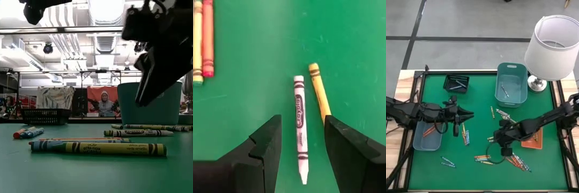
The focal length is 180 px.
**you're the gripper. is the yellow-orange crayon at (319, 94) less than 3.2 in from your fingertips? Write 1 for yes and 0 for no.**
1

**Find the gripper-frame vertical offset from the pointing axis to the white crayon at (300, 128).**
0.9 in down

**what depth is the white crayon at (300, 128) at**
5.8 in

